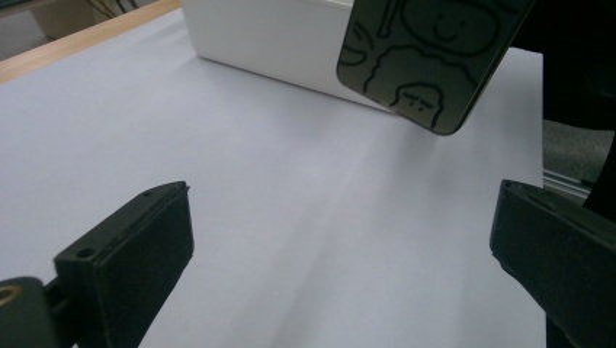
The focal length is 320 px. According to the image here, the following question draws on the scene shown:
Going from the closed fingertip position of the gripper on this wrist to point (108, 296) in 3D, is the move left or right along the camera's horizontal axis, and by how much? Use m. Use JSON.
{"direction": "left", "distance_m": 0.048}

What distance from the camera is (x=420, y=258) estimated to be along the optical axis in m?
0.203

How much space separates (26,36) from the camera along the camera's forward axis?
159.5 centimetres

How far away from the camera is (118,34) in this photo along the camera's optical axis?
1.380 feet

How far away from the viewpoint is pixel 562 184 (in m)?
1.032

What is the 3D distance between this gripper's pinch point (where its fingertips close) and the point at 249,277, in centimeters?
10.6

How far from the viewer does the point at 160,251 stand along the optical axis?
2.97 inches

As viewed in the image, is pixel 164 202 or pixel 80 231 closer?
pixel 164 202

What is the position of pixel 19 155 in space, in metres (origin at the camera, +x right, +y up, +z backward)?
(-0.229, 0.014, -0.249)

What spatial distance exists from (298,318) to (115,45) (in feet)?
1.273

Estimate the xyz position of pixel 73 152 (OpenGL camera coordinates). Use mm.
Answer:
(-190, 17, -254)

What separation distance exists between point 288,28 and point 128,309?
0.897 feet

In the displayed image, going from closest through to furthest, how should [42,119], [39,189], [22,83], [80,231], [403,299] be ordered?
[403,299] < [80,231] < [39,189] < [42,119] < [22,83]

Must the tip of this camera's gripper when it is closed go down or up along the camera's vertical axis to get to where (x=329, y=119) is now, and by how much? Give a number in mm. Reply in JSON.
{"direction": "up", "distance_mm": 57}

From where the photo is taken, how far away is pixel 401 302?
0.601 feet

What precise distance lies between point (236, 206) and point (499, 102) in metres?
0.294

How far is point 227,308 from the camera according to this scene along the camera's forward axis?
177 millimetres

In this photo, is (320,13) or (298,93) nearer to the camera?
(320,13)

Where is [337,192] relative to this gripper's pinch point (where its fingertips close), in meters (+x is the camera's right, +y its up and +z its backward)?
(0.013, -0.008, -0.126)

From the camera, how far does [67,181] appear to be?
234 millimetres

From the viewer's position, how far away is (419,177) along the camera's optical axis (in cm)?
25.3

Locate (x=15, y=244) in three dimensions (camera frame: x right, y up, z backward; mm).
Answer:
(-184, -45, -198)

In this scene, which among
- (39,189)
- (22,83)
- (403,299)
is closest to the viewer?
(403,299)

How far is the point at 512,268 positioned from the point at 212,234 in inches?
6.75

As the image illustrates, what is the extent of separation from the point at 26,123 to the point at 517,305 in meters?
0.402

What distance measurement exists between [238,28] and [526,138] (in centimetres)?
29.5

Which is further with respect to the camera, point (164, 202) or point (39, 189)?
point (39, 189)
